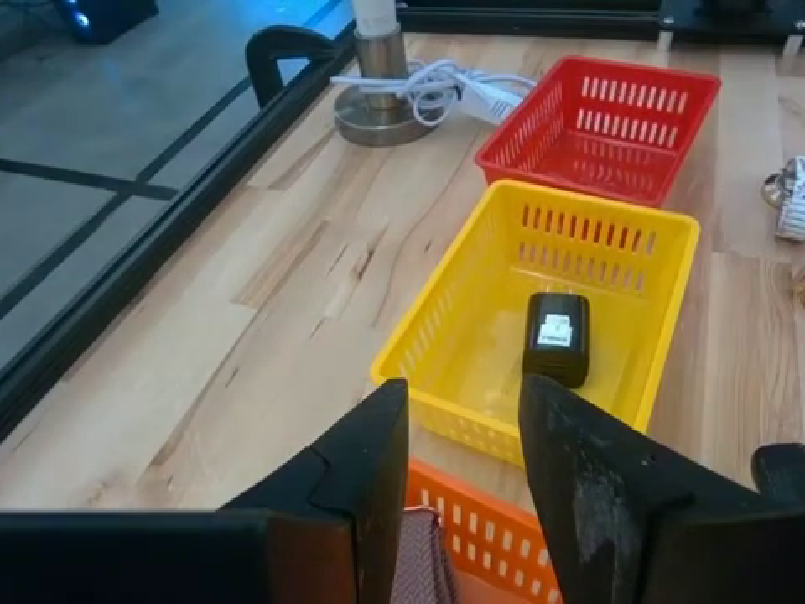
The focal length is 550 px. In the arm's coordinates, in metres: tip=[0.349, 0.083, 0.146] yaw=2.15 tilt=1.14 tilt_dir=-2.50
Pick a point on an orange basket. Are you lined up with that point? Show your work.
Orange basket: pixel (495, 544)
Spot straight below the gripper: below the image
Error right in the image ≈ 0.003 m
Error up in the image ≈ 0.018 m
Image right, in the arm's axes = (cos(yaw), sin(yaw)) = (cos(2.15), sin(2.15)) = (-0.547, 0.837)
Image up, in the arm's axes = (-sin(yaw), cos(yaw)) = (-0.837, -0.547)
Move = error right × image right + error up × image up = 0.003 × (-0.547, 0.837) + 0.018 × (-0.837, -0.547) = (-0.017, -0.007) m
Goal = tip + move = (0.349, 0.083) + (-0.017, -0.007) = (0.332, 0.076) m
Distance to move = √((-0.017)² + (-0.007)²) = 0.018 m
Lined up (within 0.02 m)? 0.018 < 0.02, so yes
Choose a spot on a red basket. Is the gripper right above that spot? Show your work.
Red basket: pixel (601, 131)
Spot straight below the gripper: below the image
Error right in the image ≈ 0.114 m
Error up in the image ≈ 0.334 m
Image right, in the arm's axes = (cos(yaw), sin(yaw)) = (cos(2.15), sin(2.15)) = (-0.547, 0.837)
Image up, in the arm's axes = (-sin(yaw), cos(yaw)) = (-0.837, -0.547)
Move = error right × image right + error up × image up = 0.114 × (-0.547, 0.837) + 0.334 × (-0.837, -0.547) = (-0.342, -0.087) m
Goal = tip + move = (0.349, 0.083) + (-0.342, -0.087) = (0.007, -0.004) m
Distance to move = √((-0.342)² + (-0.087)²) = 0.353 m
Lined up (within 0.02 m)? 0.353 ≥ 0.02, so no
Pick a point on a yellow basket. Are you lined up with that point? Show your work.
Yellow basket: pixel (547, 240)
Spot straight below the gripper: below the image
Error right in the image ≈ 0.049 m
Error up in the image ≈ 0.187 m
Image right, in the arm's axes = (cos(yaw), sin(yaw)) = (cos(2.15), sin(2.15)) = (-0.547, 0.837)
Image up, in the arm's axes = (-sin(yaw), cos(yaw)) = (-0.837, -0.547)
Move = error right × image right + error up × image up = 0.049 × (-0.547, 0.837) + 0.187 × (-0.837, -0.547) = (-0.183, -0.061) m
Goal = tip + move = (0.349, 0.083) + (-0.183, -0.061) = (0.166, 0.022) m
Distance to move = √((-0.183)² + (-0.061)²) = 0.193 m
Lined up (within 0.02 m)? 0.193 ≥ 0.02, so no
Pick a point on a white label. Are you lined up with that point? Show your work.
White label: pixel (555, 333)
Spot straight below the gripper: below the image
Error right in the image ≈ 0.041 m
Error up in the image ≈ 0.116 m
Image right, in the arm's axes = (cos(yaw), sin(yaw)) = (cos(2.15), sin(2.15)) = (-0.547, 0.837)
Image up, in the arm's axes = (-sin(yaw), cos(yaw)) = (-0.837, -0.547)
Move = error right × image right + error up × image up = 0.041 × (-0.547, 0.837) + 0.116 × (-0.837, -0.547) = (-0.120, -0.029) m
Goal = tip + move = (0.349, 0.083) + (-0.120, -0.029) = (0.229, 0.054) m
Distance to move = √((-0.120)² + (-0.029)²) = 0.123 m
Lined up (within 0.02 m)? 0.123 ≥ 0.02, so no
